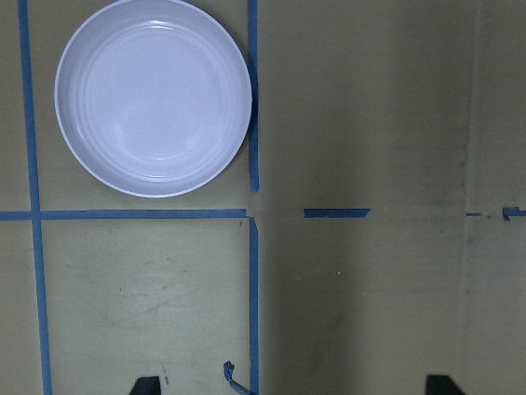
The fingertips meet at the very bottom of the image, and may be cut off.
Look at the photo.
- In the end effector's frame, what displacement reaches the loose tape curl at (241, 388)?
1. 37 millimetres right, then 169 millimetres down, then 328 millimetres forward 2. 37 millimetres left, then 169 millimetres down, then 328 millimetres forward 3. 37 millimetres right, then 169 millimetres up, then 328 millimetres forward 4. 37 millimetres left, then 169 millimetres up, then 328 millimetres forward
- 2
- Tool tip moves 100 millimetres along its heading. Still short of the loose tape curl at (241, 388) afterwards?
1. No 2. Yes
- 2
